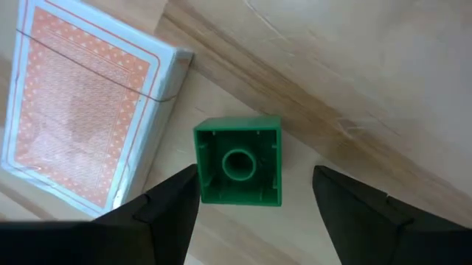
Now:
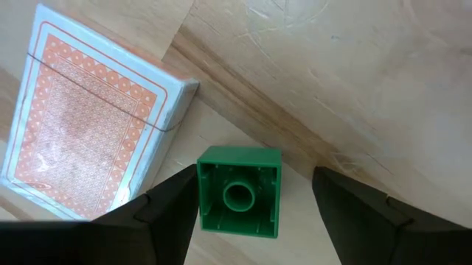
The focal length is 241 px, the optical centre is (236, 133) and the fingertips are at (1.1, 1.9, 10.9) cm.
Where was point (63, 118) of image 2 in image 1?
[56, 96]
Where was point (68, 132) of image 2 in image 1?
[63, 109]
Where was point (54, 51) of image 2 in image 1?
[42, 24]
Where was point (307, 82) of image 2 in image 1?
[306, 43]
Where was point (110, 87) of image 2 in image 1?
[101, 58]
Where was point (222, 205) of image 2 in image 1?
[222, 175]
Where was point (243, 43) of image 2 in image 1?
[236, 6]
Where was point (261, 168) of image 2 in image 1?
[260, 132]
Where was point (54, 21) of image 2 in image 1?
out of view
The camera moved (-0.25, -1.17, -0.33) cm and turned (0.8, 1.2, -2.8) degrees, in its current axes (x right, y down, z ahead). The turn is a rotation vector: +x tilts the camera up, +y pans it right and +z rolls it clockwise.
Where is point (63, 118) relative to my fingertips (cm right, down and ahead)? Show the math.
Same point in image 1: (56, 96)
Lens distortion: small
Without the rotation = (56, 96) rotated by (-0.8, -1.2, 2.8) degrees = (50, 90)
Shift in y = 90 − 118 = -28 px
Pixels from centre = 90 − 133 = -43 px
Depth = (focal length × move down − pixels from centre × move ahead) ÷ shift = (241 × (-1.17) − (-43) × (-0.33)) ÷ (-28) = (-281.97 − 14.19) ÷ (-28) = -296.16 ÷ (-28) = 10.6 cm
Right of the camera = (x − centre x) × depth ÷ focal length = (63 − 236) × 10.6 ÷ 241 = -7.6 cm
Down from the camera = (y − centre y) × depth ÷ focal length = (118 − 133) × 10.6 ÷ 241 = -0.7 cm
Offset = (right, down, depth) − fingertips = (-7.6, -0.7, 10.6) − (1.1, 1.9, 10.9) = (-8.7, -2.6, -0.3) cm
Between the fingers? no
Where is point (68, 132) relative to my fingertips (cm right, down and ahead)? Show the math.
Same point in image 1: (63, 109)
Lens distortion: small
Without the rotation = (63, 109) rotated by (-0.8, -1.2, 2.8) degrees = (57, 103)
Shift in y = 103 − 132 = -29 px
Pixels from centre = 103 − 133 = -30 px
Depth = (focal length × move down − pixels from centre × move ahead) ÷ shift = (241 × (-1.17) − (-30) × (-0.33)) ÷ (-29) = (-281.97 − 9.9) ÷ (-29) = -291.87 ÷ (-29) = 10.1 cm
Right of the camera = (x − centre x) × depth ÷ focal length = (68 − 236) × 10.1 ÷ 241 = -7.0 cm
Down from the camera = (y − centre y) × depth ÷ focal length = (132 − 133) × 10.1 ÷ 241 = 0.0 cm
Offset = (right, down, depth) − fingertips = (-7.0, 0.0, 10.1) − (1.1, 1.9, 10.9) = (-8.1, -1.9, -0.8) cm
Between the fingers? no
